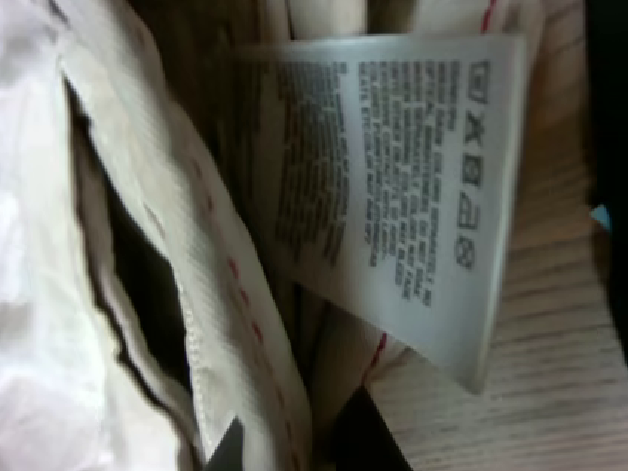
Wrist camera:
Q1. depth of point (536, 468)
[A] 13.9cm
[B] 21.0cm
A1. B

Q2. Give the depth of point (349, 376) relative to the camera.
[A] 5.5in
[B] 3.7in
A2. B

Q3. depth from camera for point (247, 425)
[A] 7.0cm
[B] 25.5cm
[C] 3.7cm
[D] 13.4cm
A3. A

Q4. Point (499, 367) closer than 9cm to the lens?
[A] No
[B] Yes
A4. A

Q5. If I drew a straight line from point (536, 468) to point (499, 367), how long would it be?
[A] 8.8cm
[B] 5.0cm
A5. B

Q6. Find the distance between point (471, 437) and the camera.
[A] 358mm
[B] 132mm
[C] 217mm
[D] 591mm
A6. C

